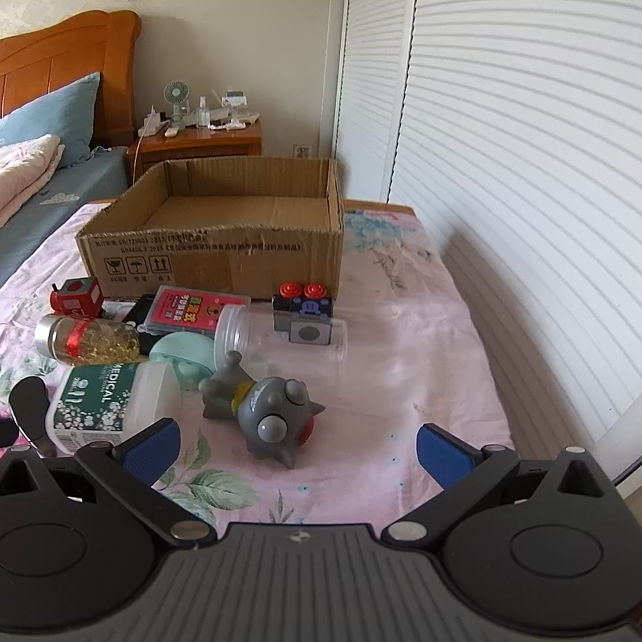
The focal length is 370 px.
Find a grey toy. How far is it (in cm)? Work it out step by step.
Location: (275, 411)
Edge pixels: (203, 378), (309, 436)
Size in the image = √((309 - 203)² + (436 - 378)²) = 121 px
Real size ≈ 7.5 cm
Depth = focal length × real size / size in the image = 370 × 7.5 / 121 = 22.9 cm
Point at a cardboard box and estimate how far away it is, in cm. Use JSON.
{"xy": [250, 208], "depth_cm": 47.7}
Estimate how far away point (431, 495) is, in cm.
20.3
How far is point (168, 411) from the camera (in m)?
0.22
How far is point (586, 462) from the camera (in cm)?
6.8
